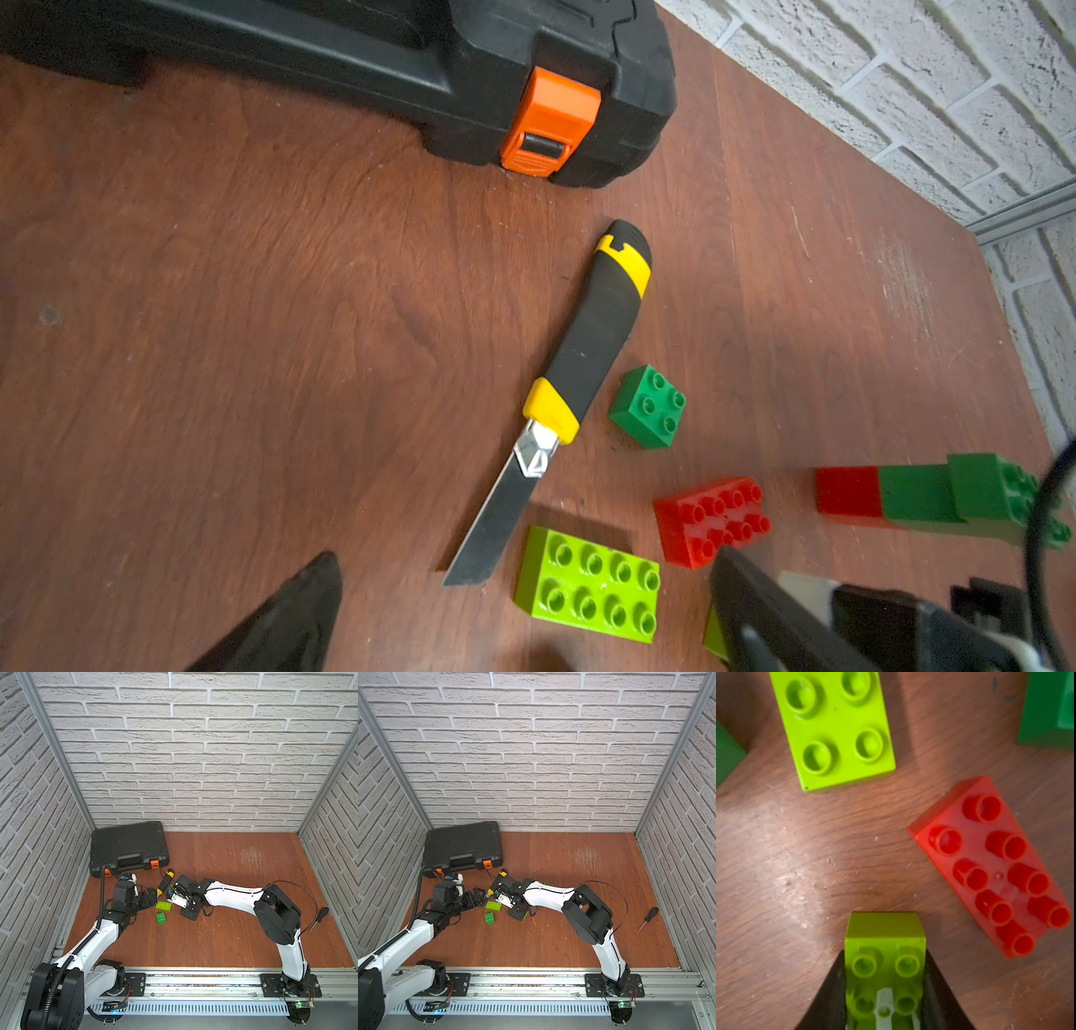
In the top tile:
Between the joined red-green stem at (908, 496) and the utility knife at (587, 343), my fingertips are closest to the utility knife.
